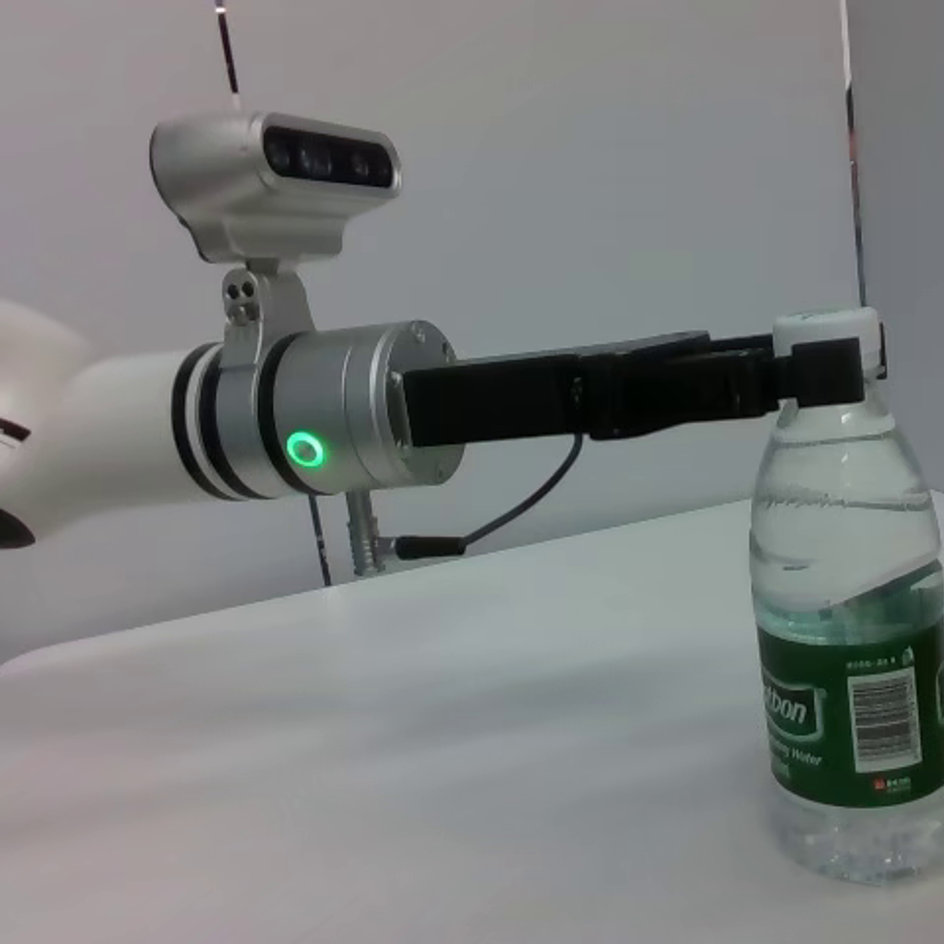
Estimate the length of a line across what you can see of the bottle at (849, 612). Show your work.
Physical span ≈ 17.6 cm
Opposite edges: (826, 314), (871, 882)
Span in the image = √((871 − 826)² + (882 − 314)²) = 570 px
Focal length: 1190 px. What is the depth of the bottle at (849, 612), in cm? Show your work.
Distance = focal length × physical span ÷ span in the image = 1190 × 17.6 ÷ 570 = 36.7 cm
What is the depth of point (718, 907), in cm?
37.6
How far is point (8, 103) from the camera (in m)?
0.675
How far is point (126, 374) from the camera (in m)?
0.421
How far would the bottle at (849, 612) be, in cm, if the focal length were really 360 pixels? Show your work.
Distance = focal length × physical span ÷ span in the image = 360 × 17.6 ÷ 570 = 11.1 cm
